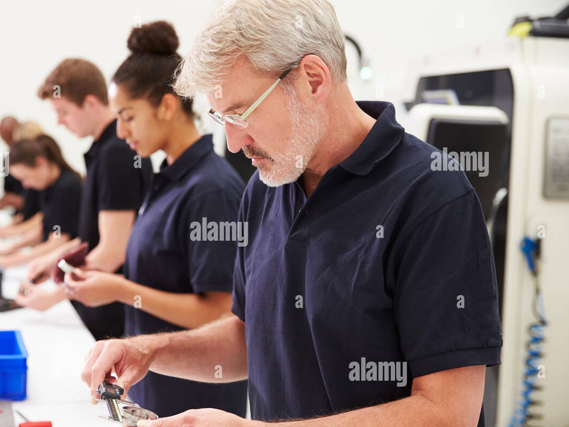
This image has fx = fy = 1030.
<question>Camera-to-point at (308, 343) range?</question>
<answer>about 5.3 ft</answer>
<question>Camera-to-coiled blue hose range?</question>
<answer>about 9.4 ft</answer>
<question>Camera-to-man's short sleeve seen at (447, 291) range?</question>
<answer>about 4.8 ft</answer>
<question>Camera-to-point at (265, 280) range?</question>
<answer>about 5.4 ft</answer>
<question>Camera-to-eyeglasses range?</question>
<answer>about 5.2 ft</answer>
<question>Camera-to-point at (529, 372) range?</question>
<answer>about 9.4 ft</answer>
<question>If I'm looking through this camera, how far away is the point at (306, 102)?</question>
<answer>about 5.2 ft</answer>
